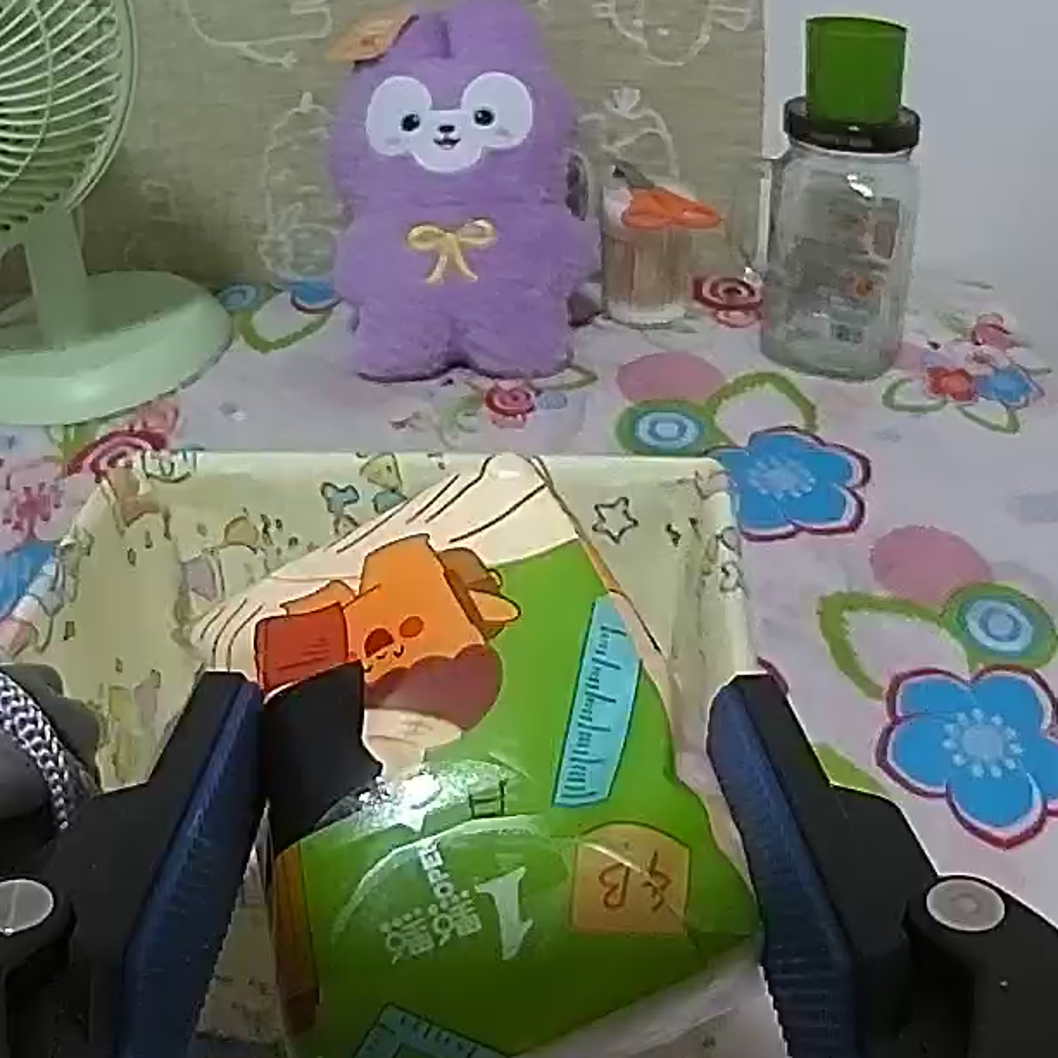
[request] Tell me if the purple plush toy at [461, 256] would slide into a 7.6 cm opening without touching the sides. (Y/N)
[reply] N
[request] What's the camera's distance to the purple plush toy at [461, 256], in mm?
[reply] It's roughly 545 mm from the lens.
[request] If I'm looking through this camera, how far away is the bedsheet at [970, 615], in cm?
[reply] That's 38.7 cm.
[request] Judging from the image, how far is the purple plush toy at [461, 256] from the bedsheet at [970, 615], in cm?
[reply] Approximately 30.6 cm.
